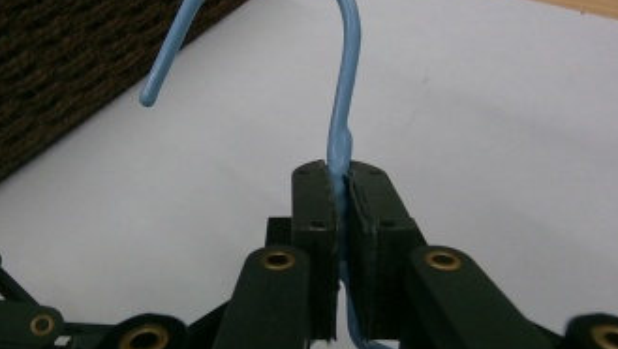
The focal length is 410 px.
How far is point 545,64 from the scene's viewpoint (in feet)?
0.748

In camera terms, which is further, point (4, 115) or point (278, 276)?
point (4, 115)

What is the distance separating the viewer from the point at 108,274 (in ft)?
0.652

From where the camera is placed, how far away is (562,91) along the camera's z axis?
0.706ft

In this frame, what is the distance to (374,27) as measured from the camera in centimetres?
27.6

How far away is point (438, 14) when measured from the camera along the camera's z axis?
0.271 metres

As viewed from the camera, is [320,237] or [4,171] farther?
[4,171]

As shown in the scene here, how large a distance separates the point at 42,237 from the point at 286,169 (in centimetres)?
13.9

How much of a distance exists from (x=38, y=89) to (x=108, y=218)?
9.3 cm

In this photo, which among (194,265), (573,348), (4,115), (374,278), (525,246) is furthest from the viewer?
(4,115)

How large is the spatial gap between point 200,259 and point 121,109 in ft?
0.451

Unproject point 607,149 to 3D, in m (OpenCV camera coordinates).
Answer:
(0.139, -0.012, 0.191)

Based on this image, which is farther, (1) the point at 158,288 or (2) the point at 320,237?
(1) the point at 158,288

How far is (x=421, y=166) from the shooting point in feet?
0.668

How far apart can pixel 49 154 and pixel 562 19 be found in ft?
1.079

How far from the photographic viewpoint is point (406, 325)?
74mm

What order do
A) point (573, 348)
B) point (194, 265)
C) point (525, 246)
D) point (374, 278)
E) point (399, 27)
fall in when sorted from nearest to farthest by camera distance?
1. point (573, 348)
2. point (374, 278)
3. point (525, 246)
4. point (194, 265)
5. point (399, 27)

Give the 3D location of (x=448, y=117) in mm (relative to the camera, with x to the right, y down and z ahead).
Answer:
(74, -31, 219)

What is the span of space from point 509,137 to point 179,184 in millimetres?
174

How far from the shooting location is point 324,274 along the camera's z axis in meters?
0.076

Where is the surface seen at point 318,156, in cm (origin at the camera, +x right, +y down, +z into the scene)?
(0.5, -1.0, 21.9)

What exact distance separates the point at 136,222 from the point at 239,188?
0.058 m

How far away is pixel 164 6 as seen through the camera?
27.4cm
